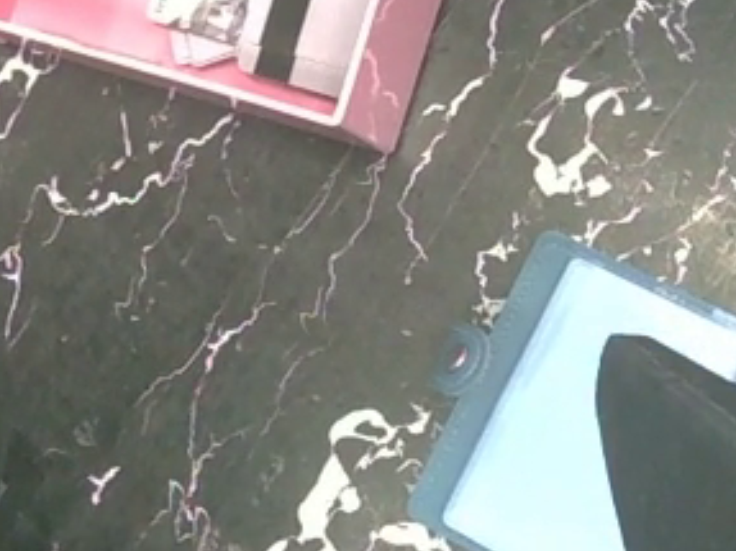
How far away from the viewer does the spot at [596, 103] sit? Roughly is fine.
37 centimeters
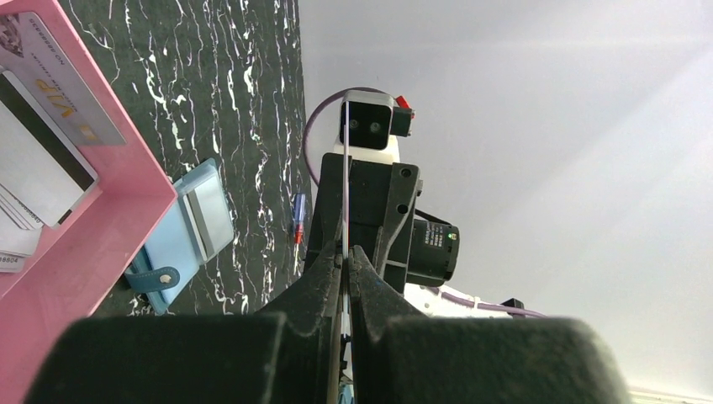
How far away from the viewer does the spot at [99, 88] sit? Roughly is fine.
22 centimeters
